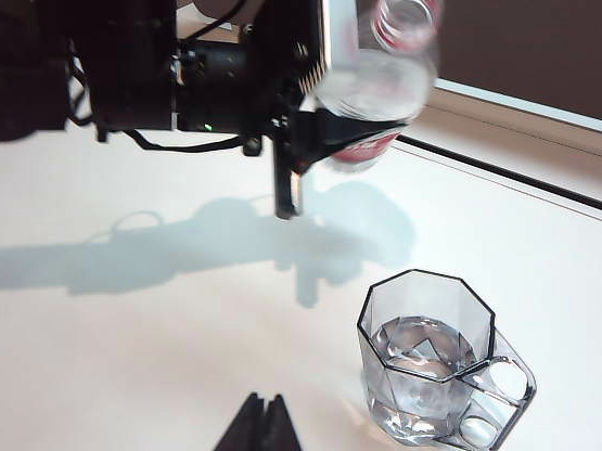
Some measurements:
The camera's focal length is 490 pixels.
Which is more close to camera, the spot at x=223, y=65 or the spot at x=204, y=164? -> The spot at x=223, y=65
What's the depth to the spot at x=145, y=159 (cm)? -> 63.0 cm
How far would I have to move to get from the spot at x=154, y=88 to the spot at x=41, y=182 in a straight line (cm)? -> 38.7 cm
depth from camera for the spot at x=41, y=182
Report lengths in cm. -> 61.1 cm
